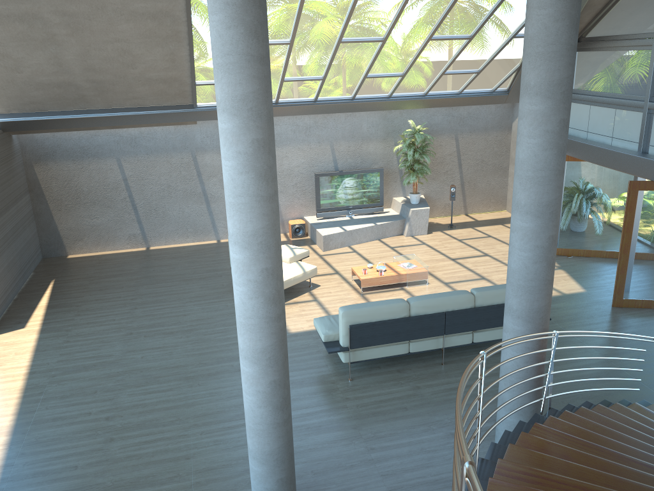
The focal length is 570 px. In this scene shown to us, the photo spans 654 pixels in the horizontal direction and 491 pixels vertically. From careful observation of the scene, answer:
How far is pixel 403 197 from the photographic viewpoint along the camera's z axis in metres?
13.4

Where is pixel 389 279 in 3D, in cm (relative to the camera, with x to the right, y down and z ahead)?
(107, 58, 964)

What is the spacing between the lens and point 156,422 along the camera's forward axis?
249 inches

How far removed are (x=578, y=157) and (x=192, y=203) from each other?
7.71 metres

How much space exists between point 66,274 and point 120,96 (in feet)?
11.9

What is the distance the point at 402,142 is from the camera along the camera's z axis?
13.0m

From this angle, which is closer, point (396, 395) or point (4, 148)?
point (396, 395)

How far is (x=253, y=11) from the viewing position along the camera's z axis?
3.55 m

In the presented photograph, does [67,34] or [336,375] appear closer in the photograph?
[336,375]

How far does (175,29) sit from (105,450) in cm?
566

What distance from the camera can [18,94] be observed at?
9263mm

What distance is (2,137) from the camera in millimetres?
10156

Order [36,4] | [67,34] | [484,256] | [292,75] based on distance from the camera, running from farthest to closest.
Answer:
[484,256] → [292,75] → [67,34] → [36,4]

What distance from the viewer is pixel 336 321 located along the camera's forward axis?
726cm

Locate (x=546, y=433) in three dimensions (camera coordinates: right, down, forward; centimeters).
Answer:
(168, 143, 433)

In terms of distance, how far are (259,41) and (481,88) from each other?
355 inches

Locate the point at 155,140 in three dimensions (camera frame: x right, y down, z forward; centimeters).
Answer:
(-355, -217, 1172)

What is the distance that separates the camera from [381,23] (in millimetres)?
8643

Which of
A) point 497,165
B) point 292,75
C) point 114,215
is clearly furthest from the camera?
point 497,165

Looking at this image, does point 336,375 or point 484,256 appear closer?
point 336,375

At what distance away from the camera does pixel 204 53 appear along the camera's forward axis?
8.76 metres

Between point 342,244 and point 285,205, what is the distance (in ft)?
5.93

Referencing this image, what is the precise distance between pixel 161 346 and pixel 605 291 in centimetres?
707
